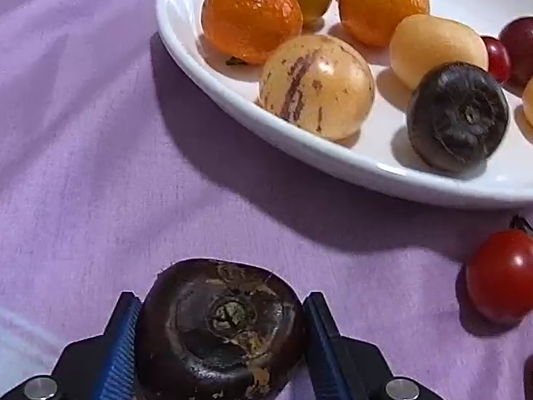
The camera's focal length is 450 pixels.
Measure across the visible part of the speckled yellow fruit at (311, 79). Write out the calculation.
True size ~ 4.2 cm
Opposite edges: (268, 59), (370, 107)
Size in pixels = sqrt((370 - 268)**2 + (107 - 59)**2) = 113 px
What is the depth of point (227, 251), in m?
0.151
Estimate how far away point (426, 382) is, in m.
0.118
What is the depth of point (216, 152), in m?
0.182
